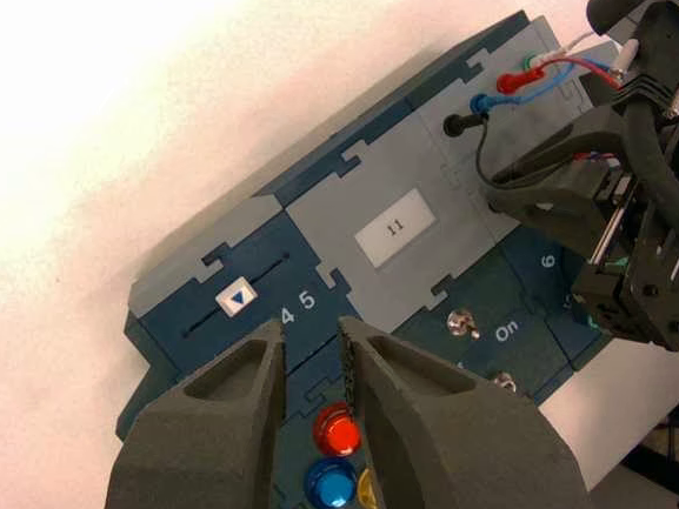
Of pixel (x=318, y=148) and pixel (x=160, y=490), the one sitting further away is pixel (x=318, y=148).
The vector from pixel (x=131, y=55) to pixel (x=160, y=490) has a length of thirty-four centimetres.
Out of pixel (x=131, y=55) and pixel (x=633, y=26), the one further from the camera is pixel (x=131, y=55).
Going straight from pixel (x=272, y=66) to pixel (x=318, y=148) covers nine centimetres.
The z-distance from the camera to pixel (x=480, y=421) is eight centimetres.
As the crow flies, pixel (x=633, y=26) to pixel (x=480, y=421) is fifteen centimetres.
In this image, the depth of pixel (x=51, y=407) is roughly thirty-three centimetres.
